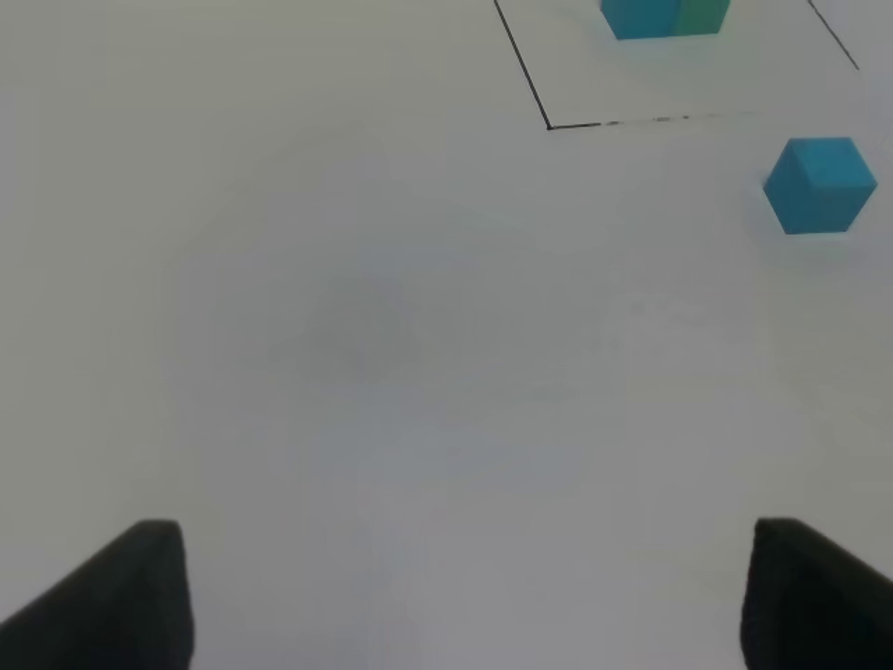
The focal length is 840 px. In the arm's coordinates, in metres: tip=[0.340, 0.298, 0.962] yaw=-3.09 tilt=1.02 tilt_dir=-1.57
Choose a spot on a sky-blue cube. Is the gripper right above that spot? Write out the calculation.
Sky-blue cube: pixel (819, 187)
Where the gripper would land: below the picture
Error right in the picture: about 0.221 m
Error up in the picture: about 0.297 m
Picture right, in the arm's axes = (cos(yaw), sin(yaw)) = (cos(-3.09), sin(-3.09)) = (-0.999, -0.052)
Picture up, in the arm's axes = (-sin(yaw), cos(yaw)) = (0.052, -0.999)
Move = error right * picture right + error up * picture up = 0.221 * (-0.999, -0.052) + 0.297 * (0.052, -0.999) = (-0.205, -0.308) m
New position = tip + move = (0.340, 0.298) + (-0.205, -0.308) = (0.135, -0.010) m
Length of the move = sqrt((-0.205)^2 + (-0.308)^2) = 0.370 m
Lined up (within 0.02 m)? 0.370 >= 0.02, so no
